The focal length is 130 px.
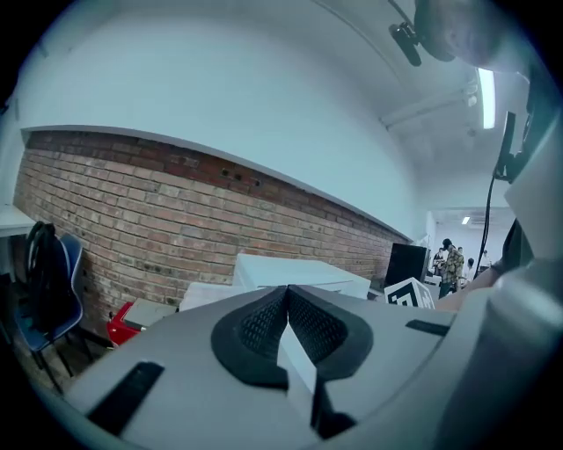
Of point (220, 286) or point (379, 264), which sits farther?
point (379, 264)

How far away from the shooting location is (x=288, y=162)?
2.366ft

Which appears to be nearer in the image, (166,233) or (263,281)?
(263,281)

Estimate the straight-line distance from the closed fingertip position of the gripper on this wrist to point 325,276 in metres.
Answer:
0.366

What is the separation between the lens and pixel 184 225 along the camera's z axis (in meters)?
0.610

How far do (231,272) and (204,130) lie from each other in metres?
0.778

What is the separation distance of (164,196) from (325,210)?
3.535 ft

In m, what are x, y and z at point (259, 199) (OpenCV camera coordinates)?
(-0.154, -0.142, 0.796)

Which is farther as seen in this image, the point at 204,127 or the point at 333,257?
the point at 333,257

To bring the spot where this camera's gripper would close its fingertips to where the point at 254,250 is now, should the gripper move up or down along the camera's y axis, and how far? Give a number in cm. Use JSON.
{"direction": "down", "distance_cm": 11.7}

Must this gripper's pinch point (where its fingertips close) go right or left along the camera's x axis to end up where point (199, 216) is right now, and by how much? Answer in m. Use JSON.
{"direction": "left", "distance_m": 0.466}

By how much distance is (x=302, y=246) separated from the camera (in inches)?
37.50

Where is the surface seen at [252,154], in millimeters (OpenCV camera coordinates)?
(-165, -353, 625)

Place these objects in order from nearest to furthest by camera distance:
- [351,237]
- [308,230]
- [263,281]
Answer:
[263,281] → [308,230] → [351,237]

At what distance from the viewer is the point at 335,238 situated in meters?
1.115

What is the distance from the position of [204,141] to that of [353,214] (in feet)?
4.292

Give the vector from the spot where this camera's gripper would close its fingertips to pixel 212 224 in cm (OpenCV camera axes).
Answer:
(-40.2, -4.6, 56.8)

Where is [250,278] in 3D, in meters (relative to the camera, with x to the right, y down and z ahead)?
(-0.083, 0.134, 0.305)

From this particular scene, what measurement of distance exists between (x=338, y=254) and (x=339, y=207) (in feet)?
1.382

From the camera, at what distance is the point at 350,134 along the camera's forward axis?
0.998 meters

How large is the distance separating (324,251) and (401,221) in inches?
62.51

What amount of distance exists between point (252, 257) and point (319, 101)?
4.051ft

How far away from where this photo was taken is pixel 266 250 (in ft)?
2.715

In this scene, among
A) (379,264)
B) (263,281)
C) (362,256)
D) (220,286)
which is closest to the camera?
(263,281)

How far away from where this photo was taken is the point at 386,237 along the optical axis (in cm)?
165.5

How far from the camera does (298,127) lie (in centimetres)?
74.7

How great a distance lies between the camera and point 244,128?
0.596m
